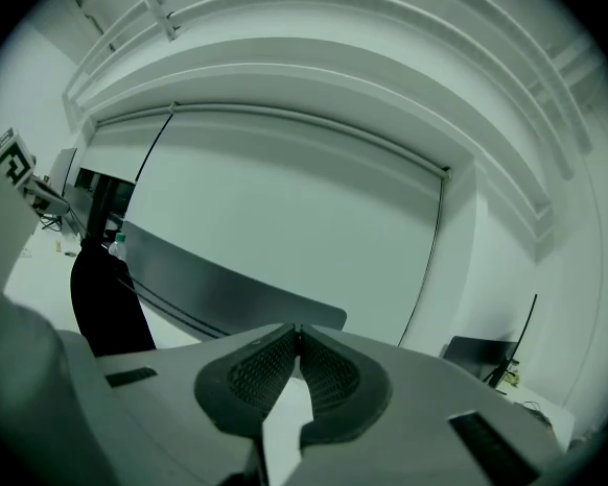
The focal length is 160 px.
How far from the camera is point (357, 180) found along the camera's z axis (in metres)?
0.658

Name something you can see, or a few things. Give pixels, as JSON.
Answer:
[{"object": "bag", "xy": [103, 299]}]

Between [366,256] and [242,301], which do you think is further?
[366,256]

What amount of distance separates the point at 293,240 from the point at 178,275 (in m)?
0.424

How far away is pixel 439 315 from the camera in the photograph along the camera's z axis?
48.4cm

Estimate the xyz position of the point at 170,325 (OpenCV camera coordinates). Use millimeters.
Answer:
(-405, 251, 355)

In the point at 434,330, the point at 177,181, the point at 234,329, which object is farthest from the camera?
the point at 177,181

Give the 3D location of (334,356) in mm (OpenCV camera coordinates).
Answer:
(16, 57, 68)

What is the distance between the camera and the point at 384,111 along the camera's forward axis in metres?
0.521

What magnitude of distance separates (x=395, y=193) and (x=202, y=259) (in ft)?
2.599

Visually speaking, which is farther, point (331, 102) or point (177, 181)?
point (177, 181)

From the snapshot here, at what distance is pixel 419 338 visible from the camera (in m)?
0.526

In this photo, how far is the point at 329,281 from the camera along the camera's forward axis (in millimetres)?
624

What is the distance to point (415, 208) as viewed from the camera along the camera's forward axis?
2.129 ft

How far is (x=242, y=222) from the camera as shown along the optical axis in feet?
2.117

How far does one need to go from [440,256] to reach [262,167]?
905 mm

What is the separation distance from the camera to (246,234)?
64.1 centimetres

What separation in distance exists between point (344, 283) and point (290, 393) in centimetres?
43.4
